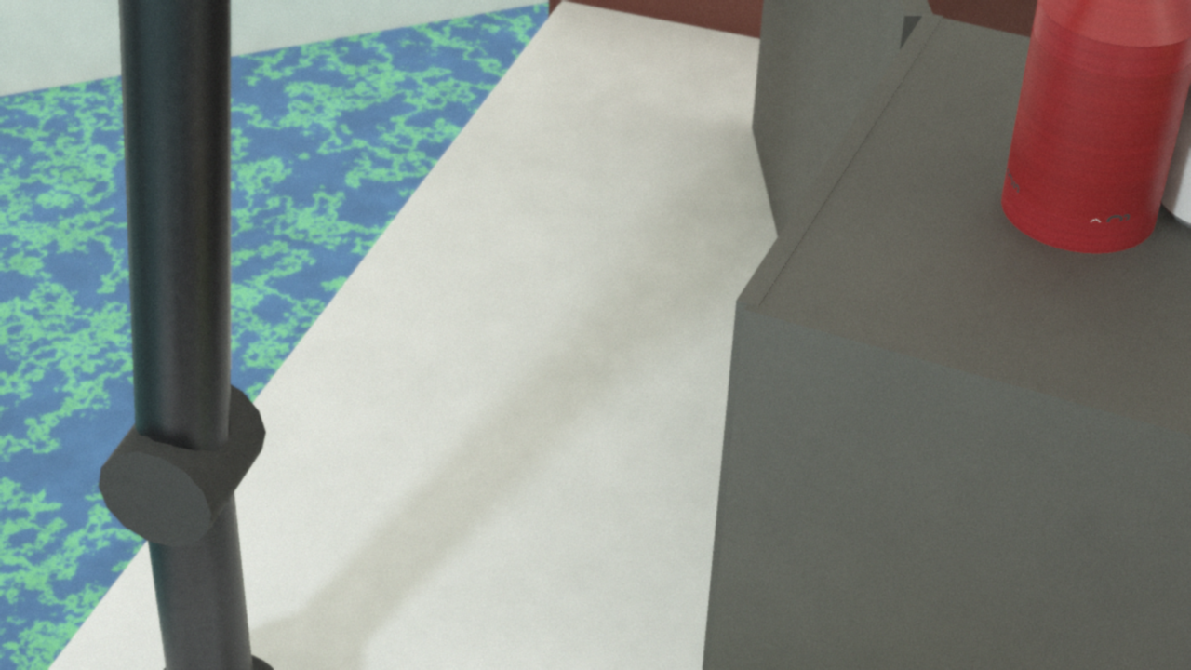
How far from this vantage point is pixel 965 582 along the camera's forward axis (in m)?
0.80

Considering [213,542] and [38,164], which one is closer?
[213,542]

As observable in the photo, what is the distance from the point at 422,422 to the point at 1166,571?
53.5 cm

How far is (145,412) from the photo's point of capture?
0.84 metres

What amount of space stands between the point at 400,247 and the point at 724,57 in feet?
1.14

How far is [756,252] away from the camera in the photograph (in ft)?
4.38

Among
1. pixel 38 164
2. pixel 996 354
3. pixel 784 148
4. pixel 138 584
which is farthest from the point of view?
pixel 38 164

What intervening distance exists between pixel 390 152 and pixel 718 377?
1723 millimetres

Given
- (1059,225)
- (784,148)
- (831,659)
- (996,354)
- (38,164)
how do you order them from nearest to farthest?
(996,354) < (1059,225) < (831,659) < (784,148) < (38,164)

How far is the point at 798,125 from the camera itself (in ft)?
4.12

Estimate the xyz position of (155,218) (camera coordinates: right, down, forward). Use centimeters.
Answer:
(-16.8, -4.5, 76.9)

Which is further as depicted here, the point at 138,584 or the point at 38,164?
the point at 38,164

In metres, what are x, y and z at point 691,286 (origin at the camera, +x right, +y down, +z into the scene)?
(0.062, -0.032, 1.301)

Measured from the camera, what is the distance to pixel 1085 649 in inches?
31.18

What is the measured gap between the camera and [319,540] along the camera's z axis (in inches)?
43.39

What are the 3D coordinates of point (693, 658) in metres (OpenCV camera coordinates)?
(0.051, 0.167, 1.041)

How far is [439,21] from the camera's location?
10.478 ft

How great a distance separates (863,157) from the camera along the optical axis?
2.806ft

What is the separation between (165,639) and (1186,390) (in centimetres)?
47.0

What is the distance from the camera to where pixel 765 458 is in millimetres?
805

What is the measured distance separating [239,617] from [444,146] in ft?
6.63

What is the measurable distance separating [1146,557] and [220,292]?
0.37m

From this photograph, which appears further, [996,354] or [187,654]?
[187,654]
